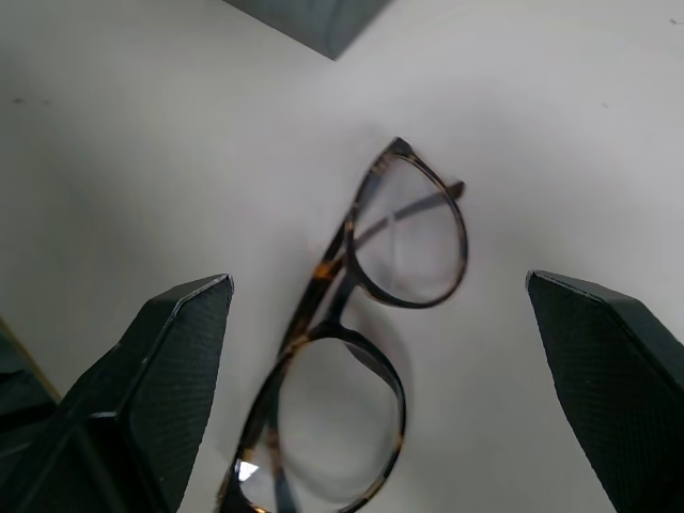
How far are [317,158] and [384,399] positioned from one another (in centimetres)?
9.5

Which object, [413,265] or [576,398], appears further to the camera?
[413,265]

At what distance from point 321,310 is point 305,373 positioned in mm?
22

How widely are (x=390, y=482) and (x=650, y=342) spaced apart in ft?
0.288

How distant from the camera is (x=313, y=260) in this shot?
0.155m

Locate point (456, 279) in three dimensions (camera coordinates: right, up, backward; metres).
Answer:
(0.041, -0.008, -0.147)

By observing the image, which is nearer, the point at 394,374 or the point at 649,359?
the point at 649,359

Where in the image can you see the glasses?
(330, 289)

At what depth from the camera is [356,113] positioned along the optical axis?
17.7 cm

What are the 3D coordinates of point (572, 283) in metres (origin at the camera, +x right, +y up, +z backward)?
(0.048, -0.006, -0.085)

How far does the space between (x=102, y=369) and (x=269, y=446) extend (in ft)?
0.284

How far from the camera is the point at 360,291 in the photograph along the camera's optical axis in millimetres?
150

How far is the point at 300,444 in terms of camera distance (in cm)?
13.4

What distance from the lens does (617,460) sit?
0.068 m

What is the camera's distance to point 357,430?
13.3 cm

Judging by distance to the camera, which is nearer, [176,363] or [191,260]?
[176,363]

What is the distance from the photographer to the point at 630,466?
0.065m

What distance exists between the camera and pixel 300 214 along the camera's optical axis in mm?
162
